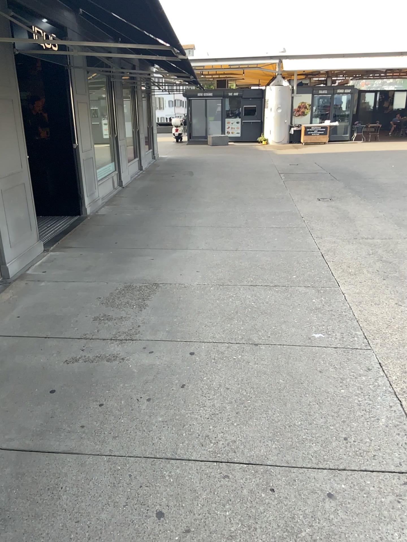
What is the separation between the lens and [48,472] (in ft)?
6.71

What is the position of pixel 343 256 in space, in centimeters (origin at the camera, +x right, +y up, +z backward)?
(155, 10, -497)

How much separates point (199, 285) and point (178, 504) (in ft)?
8.19

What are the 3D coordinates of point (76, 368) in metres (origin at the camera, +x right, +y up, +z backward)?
(-0.81, -0.66, -2.89)

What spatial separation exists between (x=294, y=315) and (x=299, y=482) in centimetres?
177

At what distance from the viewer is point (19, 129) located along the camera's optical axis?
4703 millimetres

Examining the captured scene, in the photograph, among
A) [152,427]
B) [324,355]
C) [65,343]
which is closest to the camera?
[152,427]

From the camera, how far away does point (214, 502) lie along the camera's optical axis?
1882mm

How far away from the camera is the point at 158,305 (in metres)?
3.85

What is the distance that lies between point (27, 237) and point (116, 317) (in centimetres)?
175

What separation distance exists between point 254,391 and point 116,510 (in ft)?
3.48

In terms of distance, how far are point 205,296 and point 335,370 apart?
147 cm

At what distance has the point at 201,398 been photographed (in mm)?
2582

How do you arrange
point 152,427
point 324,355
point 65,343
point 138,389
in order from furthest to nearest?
point 65,343, point 324,355, point 138,389, point 152,427

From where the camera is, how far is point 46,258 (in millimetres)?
4961

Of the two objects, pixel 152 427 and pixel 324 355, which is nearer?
pixel 152 427

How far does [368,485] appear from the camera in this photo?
1962 mm

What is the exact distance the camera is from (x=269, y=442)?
2.22 metres

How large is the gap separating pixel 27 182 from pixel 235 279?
246 cm

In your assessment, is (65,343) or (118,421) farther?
(65,343)

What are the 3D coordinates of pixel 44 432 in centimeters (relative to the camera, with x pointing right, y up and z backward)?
(-81, -85, -231)

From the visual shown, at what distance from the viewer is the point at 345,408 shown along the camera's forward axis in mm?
2477
